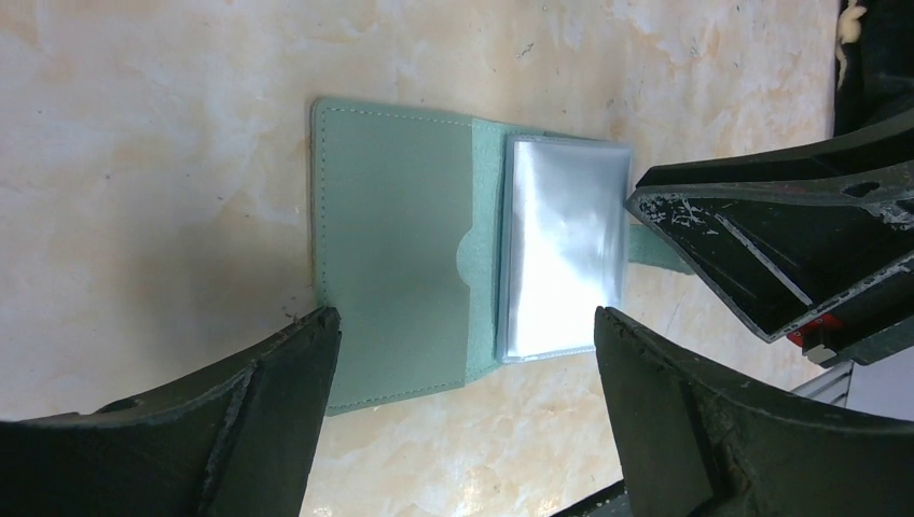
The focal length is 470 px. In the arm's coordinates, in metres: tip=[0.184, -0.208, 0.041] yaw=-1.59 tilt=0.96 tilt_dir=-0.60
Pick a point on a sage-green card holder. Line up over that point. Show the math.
Sage-green card holder: at (407, 166)
Where the gripper would land: (413, 302)
Error right in the picture ≈ -0.002 m
Error up in the picture ≈ 0.050 m
Picture right, in the arm's axes = (cos(yaw), sin(yaw)) = (cos(-1.59), sin(-1.59)) = (-0.019, -1.000)
Picture up, in the arm's axes = (-sin(yaw), cos(yaw)) = (1.000, -0.019)
Move = error right × picture right + error up × picture up = -0.002 × (-0.019, -1.000) + 0.050 × (1.000, -0.019) = (0.050, 0.001) m
Target = tip + move = (0.184, -0.208) + (0.050, 0.001) = (0.234, -0.207) m
Distance to move = √(0.050² + 0.001²) = 0.050 m
Already lined up (within 0.02 m)? 0.050 ≥ 0.02, so no
